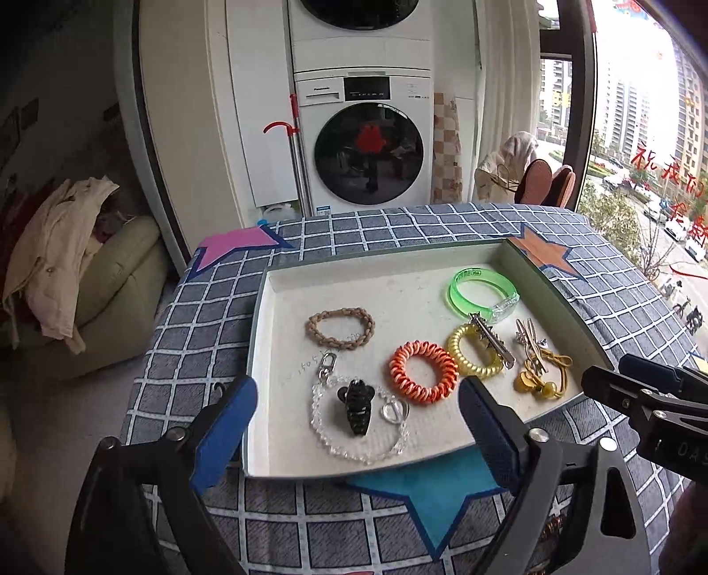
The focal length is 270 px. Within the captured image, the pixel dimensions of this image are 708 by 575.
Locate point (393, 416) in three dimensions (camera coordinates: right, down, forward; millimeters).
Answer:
(26, 81, 182)

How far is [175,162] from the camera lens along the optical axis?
0.698 metres

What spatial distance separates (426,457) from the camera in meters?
0.130

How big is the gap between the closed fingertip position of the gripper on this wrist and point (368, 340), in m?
0.107

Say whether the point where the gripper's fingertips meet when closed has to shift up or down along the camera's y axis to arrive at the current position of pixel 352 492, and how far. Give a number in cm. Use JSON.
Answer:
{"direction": "down", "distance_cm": 8.8}

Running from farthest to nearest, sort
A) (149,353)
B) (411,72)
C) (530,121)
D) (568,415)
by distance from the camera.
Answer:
(411,72)
(530,121)
(149,353)
(568,415)

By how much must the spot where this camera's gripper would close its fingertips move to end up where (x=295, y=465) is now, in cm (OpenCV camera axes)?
(-4.2, 7.7, 3.0)

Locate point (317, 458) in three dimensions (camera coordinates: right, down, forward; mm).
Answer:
(-27, 107, 164)

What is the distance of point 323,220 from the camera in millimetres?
418

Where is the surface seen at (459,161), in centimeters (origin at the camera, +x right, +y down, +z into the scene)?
(52.5, -72.5, 120.2)

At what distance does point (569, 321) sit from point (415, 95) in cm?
116.1

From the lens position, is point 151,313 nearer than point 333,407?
No

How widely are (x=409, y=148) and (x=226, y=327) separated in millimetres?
1156

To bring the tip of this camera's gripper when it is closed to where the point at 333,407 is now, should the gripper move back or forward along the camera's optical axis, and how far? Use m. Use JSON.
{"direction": "forward", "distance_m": 0.061}

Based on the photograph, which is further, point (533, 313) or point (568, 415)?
point (533, 313)

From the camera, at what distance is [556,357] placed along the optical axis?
7.79 inches

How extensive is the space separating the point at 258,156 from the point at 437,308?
1.127 metres

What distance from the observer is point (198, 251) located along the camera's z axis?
389 mm

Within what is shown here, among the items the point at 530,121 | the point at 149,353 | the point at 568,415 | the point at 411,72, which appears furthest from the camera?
the point at 411,72

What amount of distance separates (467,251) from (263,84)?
1105mm

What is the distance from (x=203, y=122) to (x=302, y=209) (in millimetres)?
636

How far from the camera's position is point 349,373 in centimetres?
21.3

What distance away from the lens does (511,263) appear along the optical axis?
0.291m

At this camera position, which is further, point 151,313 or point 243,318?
point 151,313

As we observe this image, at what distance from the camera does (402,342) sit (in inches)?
9.19

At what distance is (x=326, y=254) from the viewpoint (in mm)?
351

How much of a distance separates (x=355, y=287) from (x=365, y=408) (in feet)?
0.479
